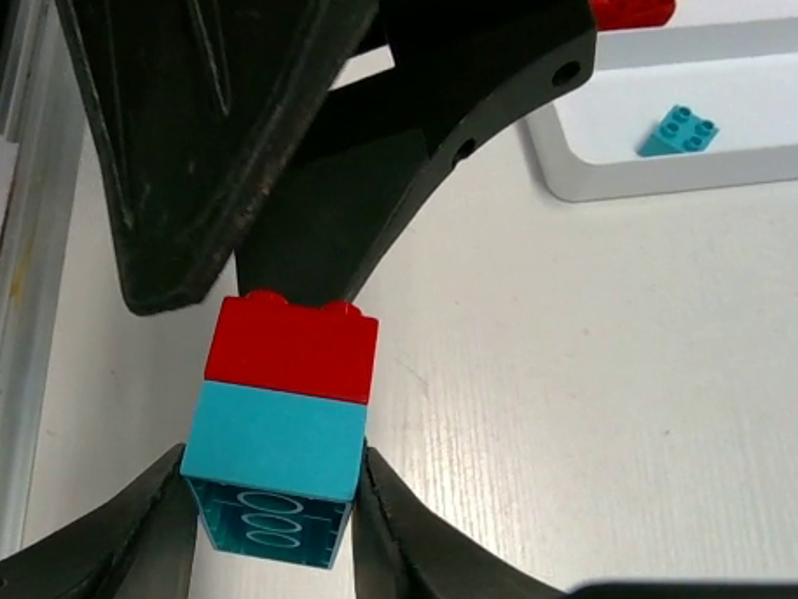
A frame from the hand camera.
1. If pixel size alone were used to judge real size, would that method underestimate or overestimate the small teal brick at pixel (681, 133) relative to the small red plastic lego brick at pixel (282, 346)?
underestimate
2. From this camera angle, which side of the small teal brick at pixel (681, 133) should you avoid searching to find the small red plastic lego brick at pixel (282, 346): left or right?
right
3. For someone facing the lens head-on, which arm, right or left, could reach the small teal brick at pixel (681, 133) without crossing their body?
left
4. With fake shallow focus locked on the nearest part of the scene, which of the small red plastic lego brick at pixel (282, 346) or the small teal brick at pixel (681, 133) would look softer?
the small teal brick
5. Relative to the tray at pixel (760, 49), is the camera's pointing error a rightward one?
no
